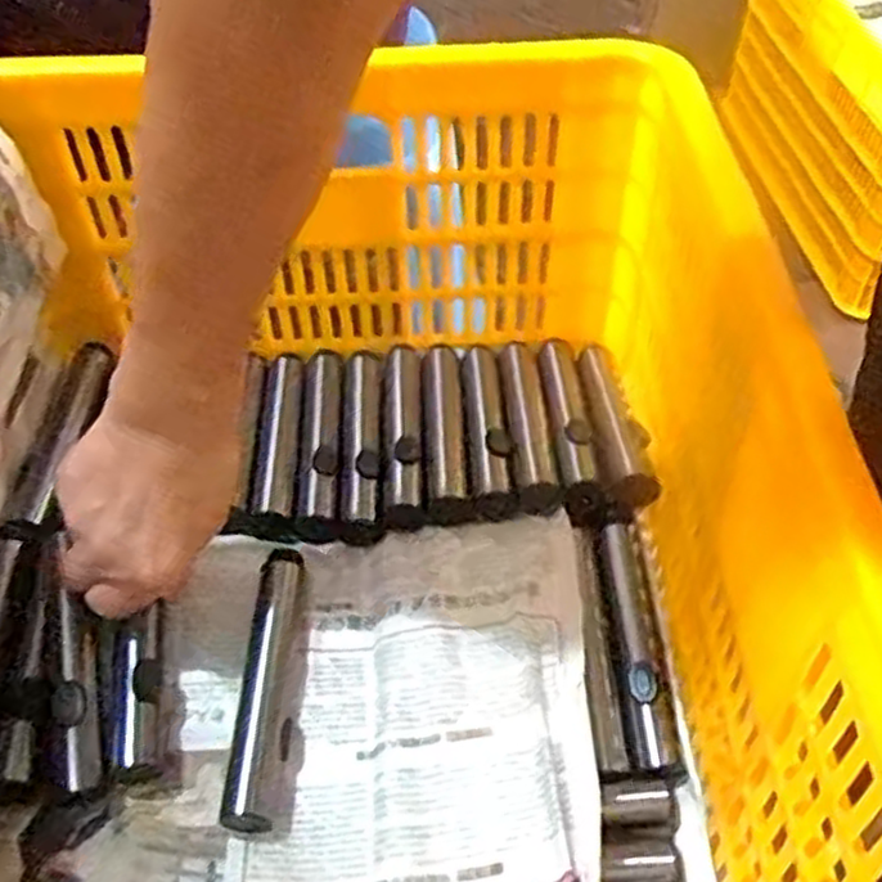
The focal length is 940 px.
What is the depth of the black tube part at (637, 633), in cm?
51.6
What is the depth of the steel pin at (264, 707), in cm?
49.9
